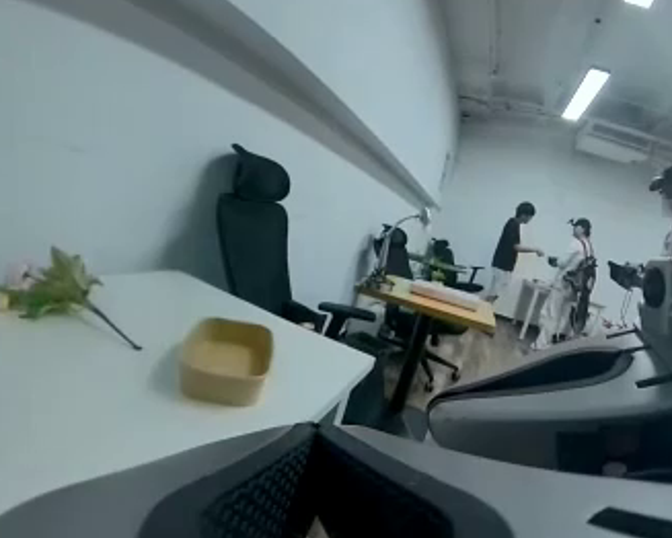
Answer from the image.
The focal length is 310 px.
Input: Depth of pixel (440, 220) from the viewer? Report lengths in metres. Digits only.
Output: 4.529
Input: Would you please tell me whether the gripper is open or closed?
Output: It isn't clear from this photo whether the gripper is open or closed.
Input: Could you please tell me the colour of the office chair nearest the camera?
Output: Black
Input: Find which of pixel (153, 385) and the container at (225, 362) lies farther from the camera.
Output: container at (225, 362)
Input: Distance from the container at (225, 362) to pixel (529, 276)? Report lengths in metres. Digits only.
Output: 4.652
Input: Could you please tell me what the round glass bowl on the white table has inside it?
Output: The bowl-like container on the white table is actually tan, opaque and squarish with rounded corners, and it looks empty.
